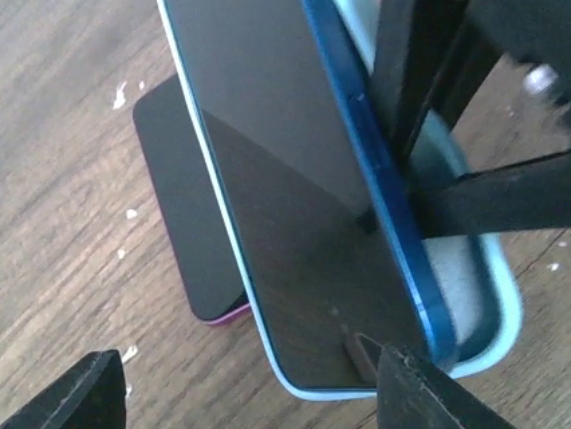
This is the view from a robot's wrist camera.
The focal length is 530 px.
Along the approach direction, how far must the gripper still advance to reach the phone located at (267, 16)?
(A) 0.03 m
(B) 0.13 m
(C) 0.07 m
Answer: C
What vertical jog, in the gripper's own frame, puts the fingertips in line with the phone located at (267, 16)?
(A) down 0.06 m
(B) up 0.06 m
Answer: B
